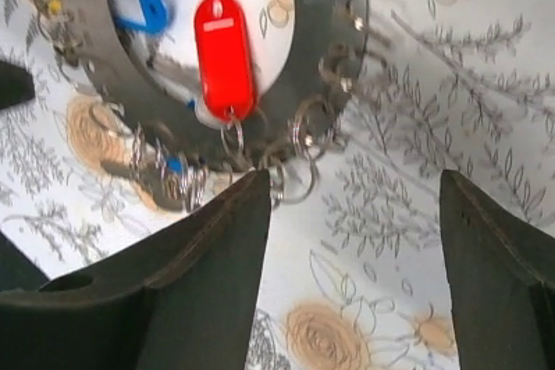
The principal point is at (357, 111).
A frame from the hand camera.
Q1. What is the position of the red key relative to the gripper's fingertip point, as x, y, z in inches with camera axes x right, y down, z forward?
A1. (-2.0, -2.1, 2.2)

Q2. Tell me where the blue tag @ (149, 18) is, measured from the fingertips: x, y, z in inches, camera axes x right, y down, z forward.
A2. (-3.3, -2.2, 2.8)

